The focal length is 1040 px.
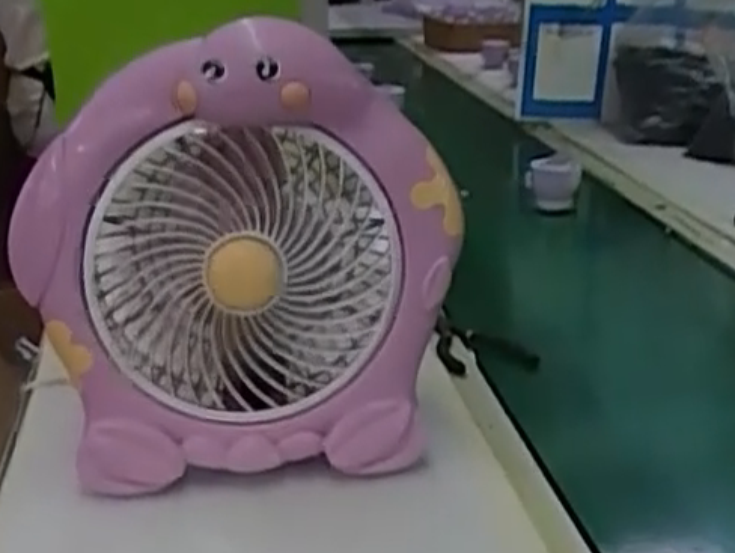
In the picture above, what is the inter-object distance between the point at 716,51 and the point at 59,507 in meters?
1.16

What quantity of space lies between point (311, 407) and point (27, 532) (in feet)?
0.60

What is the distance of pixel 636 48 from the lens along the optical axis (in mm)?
1504

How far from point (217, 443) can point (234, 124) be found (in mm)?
194

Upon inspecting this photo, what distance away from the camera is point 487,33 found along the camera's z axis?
7.332 ft

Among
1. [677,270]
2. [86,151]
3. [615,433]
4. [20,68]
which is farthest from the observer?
[20,68]

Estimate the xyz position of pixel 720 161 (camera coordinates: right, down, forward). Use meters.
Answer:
(0.453, -0.147, 1.319)

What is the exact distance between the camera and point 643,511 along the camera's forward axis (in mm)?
1669

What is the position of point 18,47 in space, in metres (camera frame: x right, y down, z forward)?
(-0.891, -0.585, 2.643)

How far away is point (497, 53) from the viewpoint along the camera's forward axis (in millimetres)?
2106

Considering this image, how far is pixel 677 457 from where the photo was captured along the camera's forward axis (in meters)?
1.64

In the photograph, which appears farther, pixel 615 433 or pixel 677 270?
pixel 615 433

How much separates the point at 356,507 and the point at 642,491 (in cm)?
115.4

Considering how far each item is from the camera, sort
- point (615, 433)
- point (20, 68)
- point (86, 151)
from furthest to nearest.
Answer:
point (20, 68)
point (615, 433)
point (86, 151)

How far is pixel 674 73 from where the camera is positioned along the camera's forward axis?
153.0 cm

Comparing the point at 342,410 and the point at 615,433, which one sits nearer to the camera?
the point at 342,410

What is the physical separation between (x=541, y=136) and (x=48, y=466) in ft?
3.50

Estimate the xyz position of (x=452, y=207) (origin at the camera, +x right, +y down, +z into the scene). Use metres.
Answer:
(0.052, -0.042, 0.631)

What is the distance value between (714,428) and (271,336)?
3.742 ft

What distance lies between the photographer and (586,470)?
172.1cm

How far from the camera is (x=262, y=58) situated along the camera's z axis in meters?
0.61

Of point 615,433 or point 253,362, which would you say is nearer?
point 253,362

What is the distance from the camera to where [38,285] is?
63.8 centimetres
